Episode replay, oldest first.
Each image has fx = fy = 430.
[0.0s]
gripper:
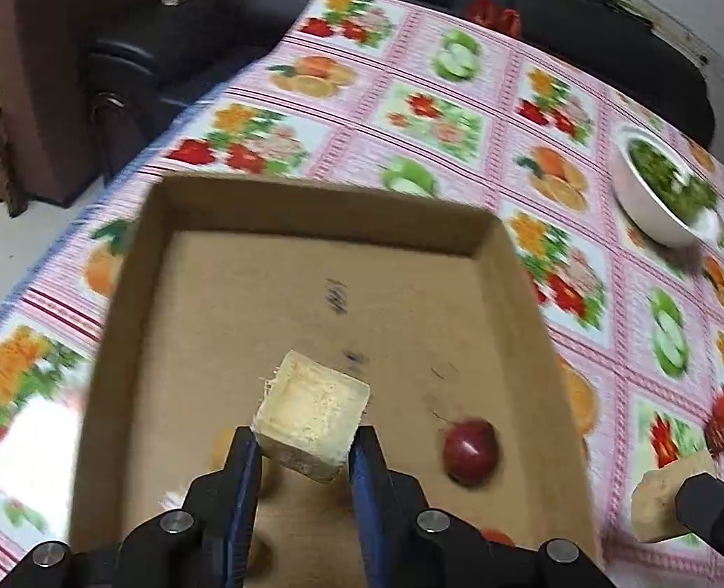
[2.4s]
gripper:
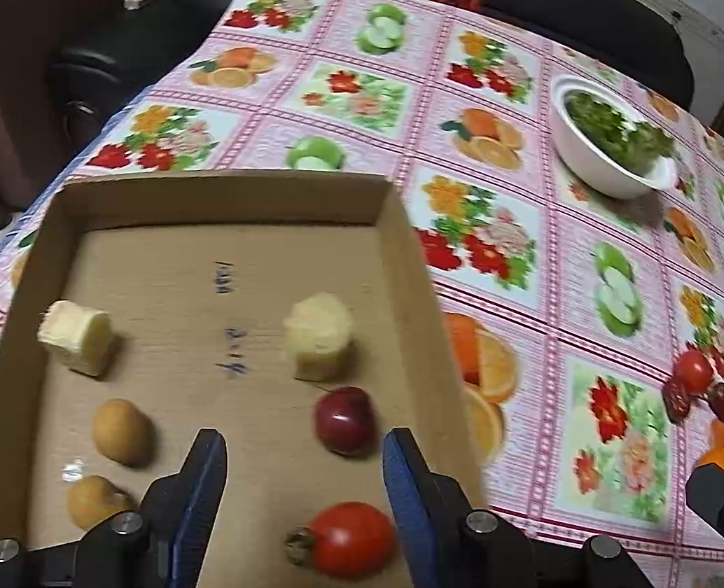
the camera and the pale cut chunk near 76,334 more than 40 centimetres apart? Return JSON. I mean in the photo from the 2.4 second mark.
{"estimate": false}
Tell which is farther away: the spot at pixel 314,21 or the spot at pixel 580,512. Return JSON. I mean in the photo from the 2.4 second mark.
{"estimate": "spot at pixel 314,21"}
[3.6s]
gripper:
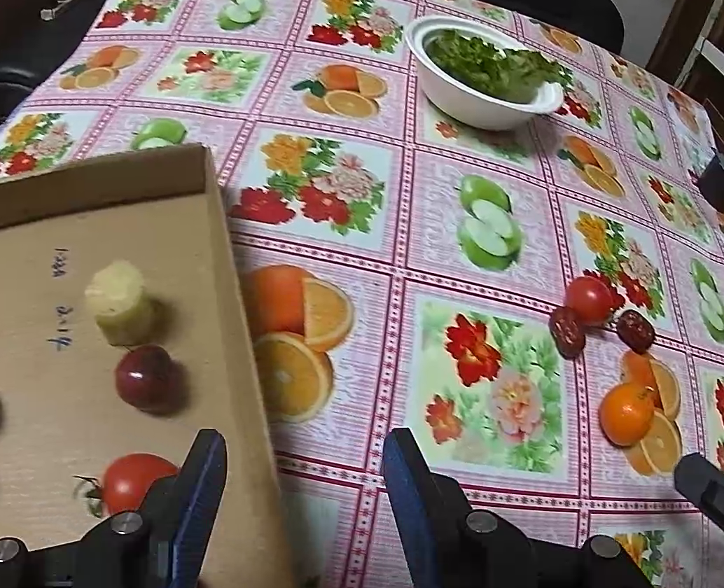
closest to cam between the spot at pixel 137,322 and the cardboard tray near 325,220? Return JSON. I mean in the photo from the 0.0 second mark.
{"estimate": "spot at pixel 137,322"}
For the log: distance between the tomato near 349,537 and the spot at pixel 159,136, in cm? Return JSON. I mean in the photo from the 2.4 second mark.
{"estimate_cm": 31.1}
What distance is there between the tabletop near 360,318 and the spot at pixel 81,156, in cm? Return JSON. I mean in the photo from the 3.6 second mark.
{"estimate_cm": 24.4}
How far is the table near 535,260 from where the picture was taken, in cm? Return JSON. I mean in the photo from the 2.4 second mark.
{"estimate_cm": 28.9}
